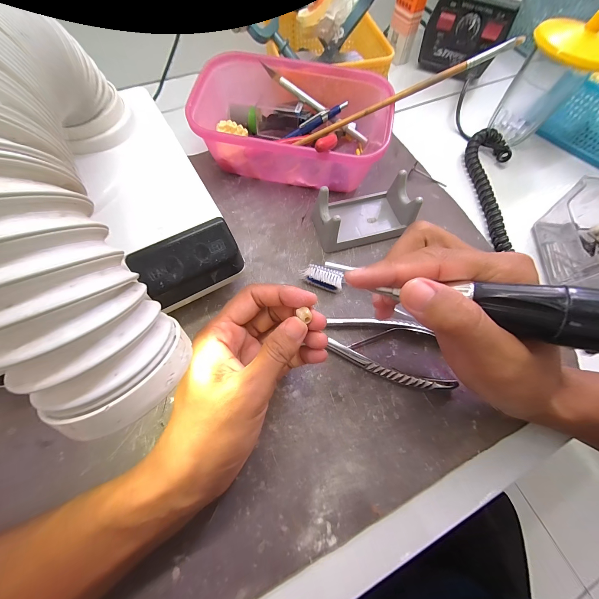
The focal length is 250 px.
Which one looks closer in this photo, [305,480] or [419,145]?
[305,480]

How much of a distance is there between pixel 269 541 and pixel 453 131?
18.98 inches

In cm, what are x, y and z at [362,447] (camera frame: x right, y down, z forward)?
(4.9, 11.4, 19.6)

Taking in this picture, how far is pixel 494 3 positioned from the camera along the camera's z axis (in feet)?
1.024

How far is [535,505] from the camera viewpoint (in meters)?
0.815

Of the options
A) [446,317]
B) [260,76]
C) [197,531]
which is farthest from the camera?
[260,76]

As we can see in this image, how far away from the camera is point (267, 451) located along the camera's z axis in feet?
0.629

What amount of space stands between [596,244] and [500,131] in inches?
6.58

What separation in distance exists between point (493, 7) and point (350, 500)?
1.837ft

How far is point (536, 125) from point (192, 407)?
0.483m

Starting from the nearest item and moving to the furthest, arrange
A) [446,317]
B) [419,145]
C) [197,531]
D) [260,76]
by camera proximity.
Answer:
[446,317] → [197,531] → [260,76] → [419,145]

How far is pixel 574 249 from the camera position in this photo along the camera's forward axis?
0.262 metres

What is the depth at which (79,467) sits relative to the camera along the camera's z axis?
0.602ft

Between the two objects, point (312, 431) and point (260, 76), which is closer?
point (312, 431)

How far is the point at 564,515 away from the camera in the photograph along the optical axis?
0.774 m

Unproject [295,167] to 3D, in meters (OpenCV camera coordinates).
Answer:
(-0.004, -0.143, 0.276)

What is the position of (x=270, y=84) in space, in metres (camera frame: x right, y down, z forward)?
(-0.033, -0.243, 0.288)

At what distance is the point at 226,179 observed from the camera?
0.964 feet

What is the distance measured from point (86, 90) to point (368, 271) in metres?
0.215

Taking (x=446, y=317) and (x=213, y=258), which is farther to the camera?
(x=213, y=258)

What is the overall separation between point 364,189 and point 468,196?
0.129 metres

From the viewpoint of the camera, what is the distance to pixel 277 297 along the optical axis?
170mm

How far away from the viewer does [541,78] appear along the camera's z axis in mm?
281
